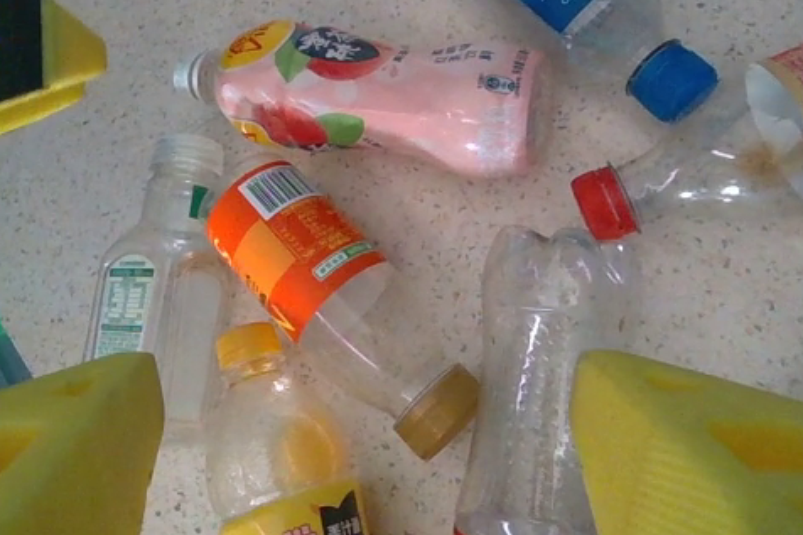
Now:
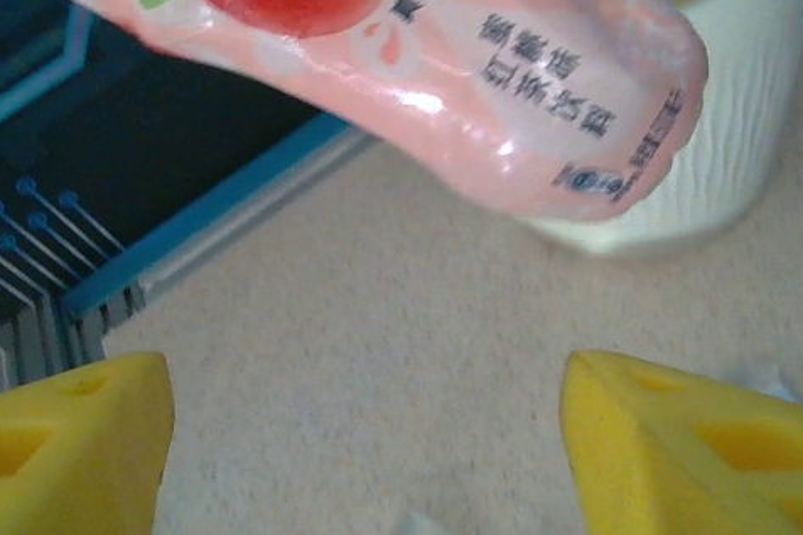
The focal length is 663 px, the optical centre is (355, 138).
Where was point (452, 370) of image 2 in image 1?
[223, 14]
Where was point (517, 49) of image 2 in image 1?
moved
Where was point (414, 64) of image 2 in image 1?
moved
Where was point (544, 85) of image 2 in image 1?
moved
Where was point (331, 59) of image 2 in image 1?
moved
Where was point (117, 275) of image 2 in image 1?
out of view
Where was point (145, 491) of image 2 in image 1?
on the gripper
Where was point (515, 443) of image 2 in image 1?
hidden
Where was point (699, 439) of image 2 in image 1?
on the gripper
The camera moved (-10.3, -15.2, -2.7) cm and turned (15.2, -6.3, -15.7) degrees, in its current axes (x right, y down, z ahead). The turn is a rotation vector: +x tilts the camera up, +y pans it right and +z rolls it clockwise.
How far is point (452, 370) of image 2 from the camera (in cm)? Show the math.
Same point in image 1: (223, 14)
Lens distortion: small
Corrected for the turn = (223, 14) rotated by (-15.2, 6.3, 15.7) degrees = (312, 170)
Parallax in y = 170 − 370 = -200 px
Pixels from centre = 170 − 138 = 32 px
Depth = (focal length × move down − pixels from centre × move ahead) / parallax = (663 × (-15.2) − 32 × (-2.7)) / (-200) = (-10077.6 − (-86.4)) / (-200) = -9991.2 / (-200) = 50.0 cm
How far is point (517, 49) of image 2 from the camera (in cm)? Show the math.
Same point in image 1: it moved, so can't triangulate
Depth ≈ 13.5 cm
